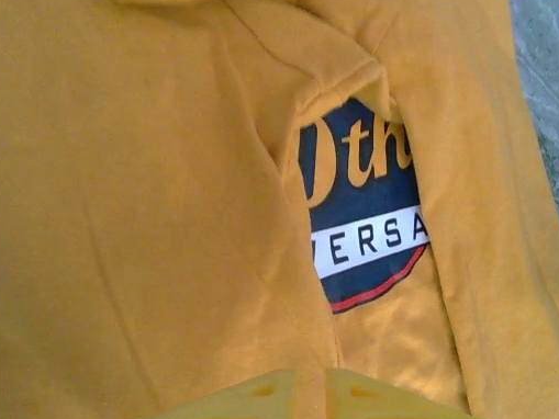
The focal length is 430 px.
**Question:** How far are the spot at pixel 21,296 and the spot at pixel 330,380 from each other?
A) 14.0 inches
B) 5.3 inches
C) 8.6 inches
D) 3.3 inches
**Answer:** D

**Question:** How far are the spot at pixel 299,45 and the spot at pixel 517,115 from each other?
A) 8.1 inches
B) 3.9 inches
C) 5.6 inches
**Answer:** C

**Question:** How far are the spot at pixel 349,32 and the spot at pixel 49,27 from each other?
A) 8.5 inches
B) 4.2 inches
**Answer:** B

**Question:** distance from camera to the spot at pixel 330,380?
A) 3.2 inches
B) 1.6 inches
**Answer:** A

**Question:** the camera and the spot at pixel 299,45 more than 5 inches apart?
A) Yes
B) No
**Answer:** A

**Question:** is the spot at pixel 510,305 closer than 4 inches to the camera
A) No
B) Yes
**Answer:** A

**Question:** What's the camera depth reading for the spot at pixel 49,27?
A) 4.9 inches
B) 8.3 inches
**Answer:** A

